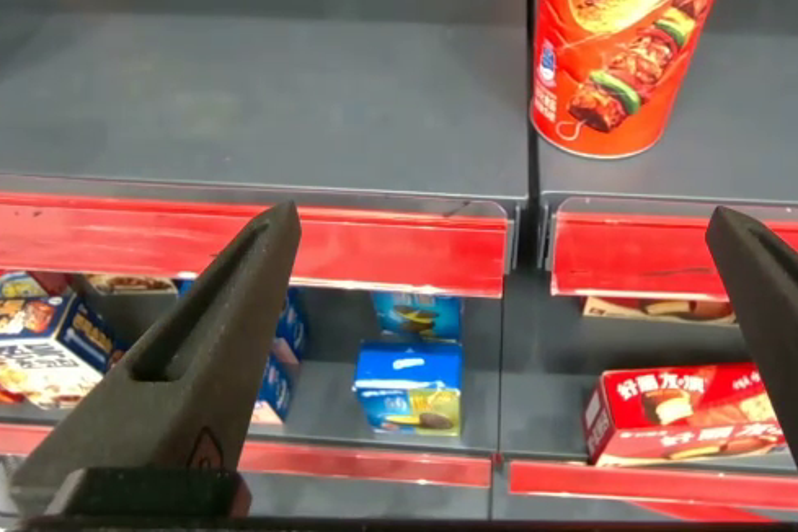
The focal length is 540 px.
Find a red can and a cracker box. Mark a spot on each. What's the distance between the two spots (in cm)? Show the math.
Red can: at (625, 2), depth ≈ 19.0 cm
Cracker box: at (676, 412), depth ≈ 43.6 cm
Offset in the image plane ≈ 25.4 cm
Depth offset = 43.6 - 19.0 = 24.6 cm
Straight-line distance = √(offset in the image plane² + depth offset²) = √(25.4² + 24.6²) = 35.4 cm
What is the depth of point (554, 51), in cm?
21.8
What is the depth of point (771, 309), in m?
0.099
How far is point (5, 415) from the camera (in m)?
0.520
